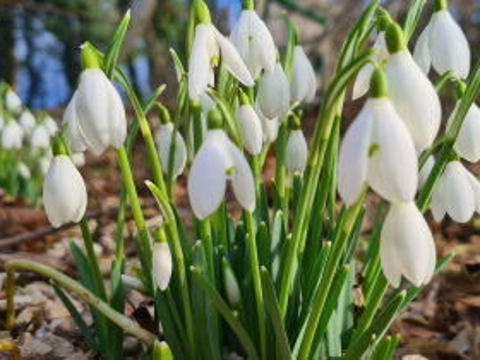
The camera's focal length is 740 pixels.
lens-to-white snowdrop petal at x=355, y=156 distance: 18.2 cm
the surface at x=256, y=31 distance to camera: 25.3 cm
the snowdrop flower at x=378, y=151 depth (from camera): 18.3 cm
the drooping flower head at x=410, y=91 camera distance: 19.3 cm
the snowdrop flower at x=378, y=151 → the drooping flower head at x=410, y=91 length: 2.1 cm
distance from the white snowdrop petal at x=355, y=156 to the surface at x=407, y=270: 3.9 cm
